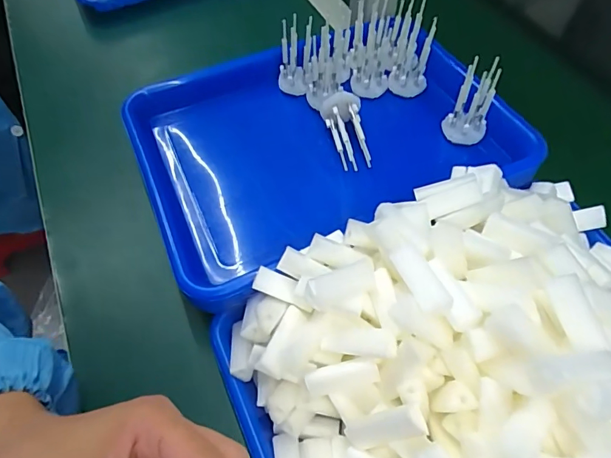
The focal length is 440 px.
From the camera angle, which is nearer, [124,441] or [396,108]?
[124,441]

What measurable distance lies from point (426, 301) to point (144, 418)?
16.3 cm

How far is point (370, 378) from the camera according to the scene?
0.275 meters

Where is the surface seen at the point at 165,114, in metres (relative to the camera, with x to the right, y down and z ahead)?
(-0.145, -0.119, 0.445)

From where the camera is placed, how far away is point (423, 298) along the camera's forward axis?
0.854 feet

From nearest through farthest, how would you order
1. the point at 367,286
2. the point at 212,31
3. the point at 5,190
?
1. the point at 367,286
2. the point at 212,31
3. the point at 5,190

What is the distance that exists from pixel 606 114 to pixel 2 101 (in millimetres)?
1530

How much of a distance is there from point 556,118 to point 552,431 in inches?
52.61

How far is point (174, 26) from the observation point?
60.7 centimetres

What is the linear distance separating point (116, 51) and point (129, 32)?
4.6 cm

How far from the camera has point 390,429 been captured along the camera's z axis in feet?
0.827

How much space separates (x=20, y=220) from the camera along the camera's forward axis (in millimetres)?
1002

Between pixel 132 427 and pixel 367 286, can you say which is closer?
pixel 132 427

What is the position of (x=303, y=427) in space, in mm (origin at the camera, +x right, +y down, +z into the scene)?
(-2, 137, 303)

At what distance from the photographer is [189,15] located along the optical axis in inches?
24.05

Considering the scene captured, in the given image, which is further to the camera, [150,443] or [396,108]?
[396,108]

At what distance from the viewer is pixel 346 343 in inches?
11.05

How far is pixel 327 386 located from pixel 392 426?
0.045m

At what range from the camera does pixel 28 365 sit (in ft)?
0.852

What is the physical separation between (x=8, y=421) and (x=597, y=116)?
1.549 meters

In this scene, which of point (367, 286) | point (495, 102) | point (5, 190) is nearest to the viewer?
point (367, 286)

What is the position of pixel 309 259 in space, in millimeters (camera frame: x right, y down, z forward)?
(2, 22, 304)

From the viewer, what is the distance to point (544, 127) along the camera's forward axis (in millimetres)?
1373
